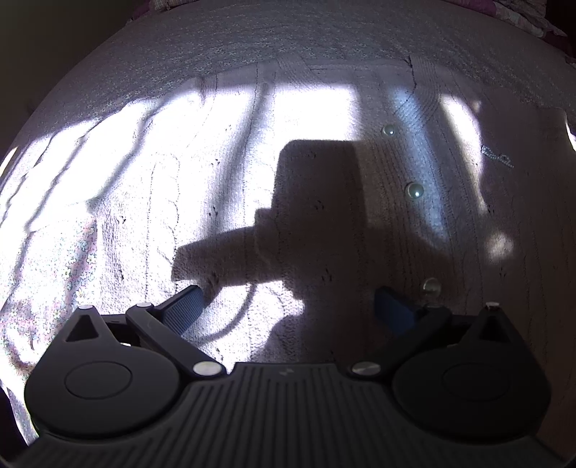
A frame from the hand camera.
[request] From this vantage point, how far off is point (110, 99)? Answer in cm. Answer in a sentence.
[reply] From the viewpoint of this photo, point (110, 99) is 30.4 centimeters away.
[request] From this vantage point, how far off is point (252, 357)? Answer in cm. Answer in a sentence.
[reply] From the viewpoint of this photo, point (252, 357) is 13.7 centimeters away.
[request] From this vantage point, how far off is point (170, 262)? Answer in cm. Answer in a sentence.
[reply] From the viewpoint of this photo, point (170, 262) is 16.7 centimeters away.
[request] From this vantage point, how far off is point (283, 199)? Answer in cm. Answer in a sentence.
[reply] From the viewpoint of this photo, point (283, 199) is 18.4 centimeters away.
[request] From this vantage point, how far off is point (211, 282)? Answer in cm. Answer in a sentence.
[reply] From the viewpoint of this photo, point (211, 282) is 15.9 centimeters away.
